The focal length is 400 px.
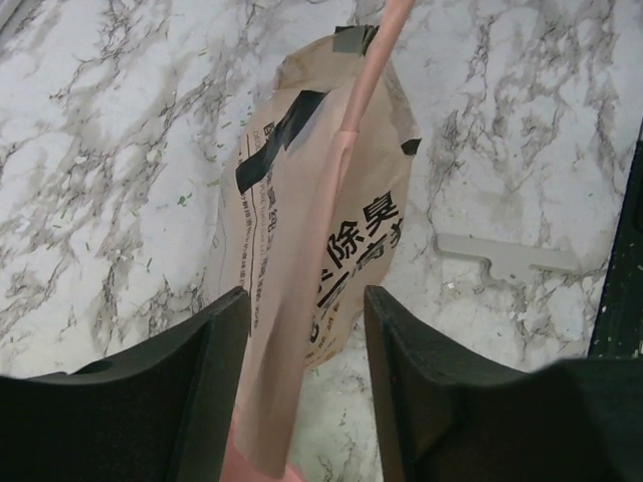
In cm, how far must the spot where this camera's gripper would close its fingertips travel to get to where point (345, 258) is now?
6.5

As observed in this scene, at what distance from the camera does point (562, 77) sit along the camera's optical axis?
1.513 ft

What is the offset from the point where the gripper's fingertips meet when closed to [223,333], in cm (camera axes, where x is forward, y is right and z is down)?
(-4.2, -2.1, 0.5)

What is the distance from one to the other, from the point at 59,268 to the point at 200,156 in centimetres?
17.7

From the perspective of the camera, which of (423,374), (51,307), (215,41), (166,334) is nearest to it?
(423,374)

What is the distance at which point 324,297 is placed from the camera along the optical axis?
0.211m

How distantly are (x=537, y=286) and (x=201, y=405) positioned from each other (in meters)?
0.400

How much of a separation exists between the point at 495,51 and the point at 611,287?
0.973 feet

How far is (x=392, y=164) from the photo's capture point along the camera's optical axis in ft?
0.648

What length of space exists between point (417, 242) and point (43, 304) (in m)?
0.372

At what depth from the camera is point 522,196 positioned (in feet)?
1.393

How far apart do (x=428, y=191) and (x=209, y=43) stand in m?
0.299

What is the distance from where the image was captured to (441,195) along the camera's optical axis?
42.0 centimetres

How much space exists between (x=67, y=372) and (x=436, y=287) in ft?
1.185

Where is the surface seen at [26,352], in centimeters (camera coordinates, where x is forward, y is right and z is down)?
(36.4, -27.9, 10.0)

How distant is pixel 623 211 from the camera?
1.400 ft

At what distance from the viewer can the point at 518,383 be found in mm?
40

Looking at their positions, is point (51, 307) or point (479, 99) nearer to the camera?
point (51, 307)

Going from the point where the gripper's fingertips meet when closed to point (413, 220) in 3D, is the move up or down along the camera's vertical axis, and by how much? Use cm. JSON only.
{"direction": "up", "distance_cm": 4.6}

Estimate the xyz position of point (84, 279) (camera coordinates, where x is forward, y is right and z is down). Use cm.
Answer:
(38.2, -23.5, 3.3)

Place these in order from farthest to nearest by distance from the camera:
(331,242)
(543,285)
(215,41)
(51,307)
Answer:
1. (215,41)
2. (543,285)
3. (51,307)
4. (331,242)

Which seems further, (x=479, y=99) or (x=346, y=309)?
(x=479, y=99)

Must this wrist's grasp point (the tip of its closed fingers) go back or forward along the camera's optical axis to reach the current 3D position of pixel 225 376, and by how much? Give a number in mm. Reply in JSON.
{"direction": "back", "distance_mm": 40}

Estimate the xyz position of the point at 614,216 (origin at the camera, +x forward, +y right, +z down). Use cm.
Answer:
(42.5, 31.5, -3.3)

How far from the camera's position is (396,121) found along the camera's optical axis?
19.0 centimetres

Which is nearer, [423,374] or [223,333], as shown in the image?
[423,374]

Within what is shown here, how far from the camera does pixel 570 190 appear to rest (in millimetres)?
429
